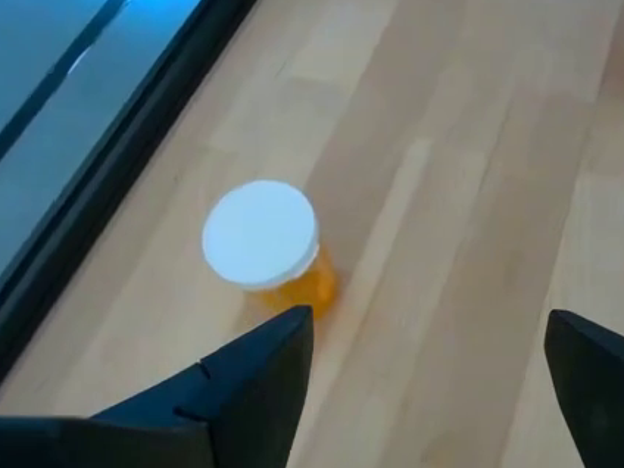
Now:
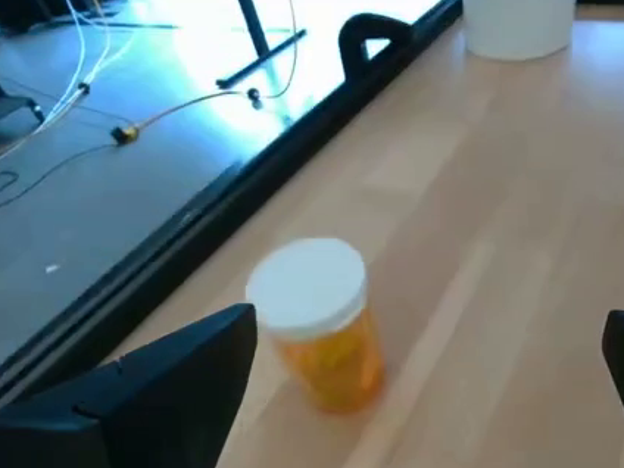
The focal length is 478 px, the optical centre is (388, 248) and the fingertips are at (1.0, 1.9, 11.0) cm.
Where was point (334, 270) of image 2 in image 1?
[285, 217]
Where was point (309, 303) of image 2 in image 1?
[268, 258]
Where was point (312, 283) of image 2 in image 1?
[266, 234]
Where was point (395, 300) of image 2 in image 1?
[338, 209]
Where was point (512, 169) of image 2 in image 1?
[444, 53]
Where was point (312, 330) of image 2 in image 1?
[276, 280]
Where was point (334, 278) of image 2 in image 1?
[286, 227]
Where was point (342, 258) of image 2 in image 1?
[289, 202]
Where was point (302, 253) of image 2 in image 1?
[248, 198]
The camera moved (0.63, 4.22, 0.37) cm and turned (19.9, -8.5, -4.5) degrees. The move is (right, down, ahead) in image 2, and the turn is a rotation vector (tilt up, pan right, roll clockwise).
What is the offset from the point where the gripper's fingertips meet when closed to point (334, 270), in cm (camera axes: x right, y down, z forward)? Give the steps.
Match in image 1: (285, 217)
Lens distortion: small
With the camera's turn undone = (285, 217) rotated by (-19.9, 8.5, 4.5) degrees = (352, 380)
Parallax in y = 380 − 270 = 110 px
Pixels from centre = 380 − 248 = 132 px
Depth = (focal length × move down − pixels from centre × move ahead) ÷ parallax = (478 × 4.22 − 132 × 0.37) ÷ 110 = (2017.16 − 48.84) ÷ 110 = 1968.32 ÷ 110 = 17.9 cm
Right of the camera = (x − centre x) × depth ÷ focal length = (334 − 388) × 17.9 ÷ 478 = -2.0 cm
Down from the camera = (y − centre y) × depth ÷ focal length = (270 − 248) × 17.9 ÷ 478 = 0.8 cm
Offset = (right, down, depth) − fingertips = (-2.0, 0.8, 17.9) − (1.0, 1.9, 11.0) = (-3.0, -1.1, 6.9) cm
Would closing now pinch that exact spot? no
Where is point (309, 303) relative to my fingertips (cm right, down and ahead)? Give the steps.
Match in image 1: (268, 258)
Lens distortion: small
With the camera's turn undone = (268, 258) rotated by (-19.9, 8.5, 4.5) degrees = (329, 422)
Parallax in y = 422 − 303 = 119 px
Pixels from centre = 422 − 248 = 174 px
Depth = (focal length × move down − pixels from centre × move ahead) ÷ parallax = (478 × 4.22 − 174 × 0.37) ÷ 119 = (2017.16 − 64.38) ÷ 119 = 1952.78 ÷ 119 = 16.4 cm
Right of the camera = (x − centre x) × depth ÷ focal length = (309 − 388) × 16.4 ÷ 478 = -2.7 cm
Down from the camera = (y − centre y) × depth ÷ focal length = (303 − 248) × 16.4 ÷ 478 = 1.9 cm
Offset = (right, down, depth) − fingertips = (-2.7, 1.9, 16.4) − (1.0, 1.9, 11.0) = (-3.7, 0.0, 5.4) cm
Would closing now pinch that exact spot? no
